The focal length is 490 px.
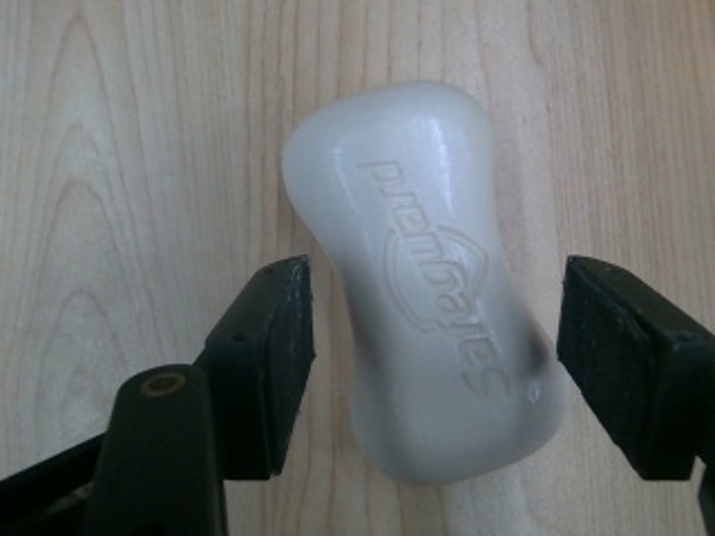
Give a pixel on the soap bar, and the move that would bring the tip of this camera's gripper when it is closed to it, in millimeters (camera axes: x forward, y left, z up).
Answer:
(434,302), offset (-10, 2, -1)

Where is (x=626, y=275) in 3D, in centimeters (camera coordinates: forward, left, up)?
(8.3, -4.8, -0.1)

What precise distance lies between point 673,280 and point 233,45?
0.140 m

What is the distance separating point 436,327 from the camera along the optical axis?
0.101 meters

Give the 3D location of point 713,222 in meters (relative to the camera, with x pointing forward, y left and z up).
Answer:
(0.130, -0.102, 0.013)

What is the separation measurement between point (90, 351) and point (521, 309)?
4.39 inches

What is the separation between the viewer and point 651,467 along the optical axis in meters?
0.068

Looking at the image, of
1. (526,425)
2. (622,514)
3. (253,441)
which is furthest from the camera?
(622,514)

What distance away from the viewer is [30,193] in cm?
13.8

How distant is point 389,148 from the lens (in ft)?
0.339

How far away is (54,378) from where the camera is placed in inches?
5.30

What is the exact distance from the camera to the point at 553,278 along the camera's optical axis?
0.429ft

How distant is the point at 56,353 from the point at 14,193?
45 millimetres

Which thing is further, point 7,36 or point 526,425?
point 7,36

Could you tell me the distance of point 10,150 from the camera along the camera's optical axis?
139mm

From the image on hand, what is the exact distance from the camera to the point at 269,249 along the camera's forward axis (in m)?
0.134

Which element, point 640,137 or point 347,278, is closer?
point 347,278

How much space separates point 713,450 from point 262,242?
10.9cm
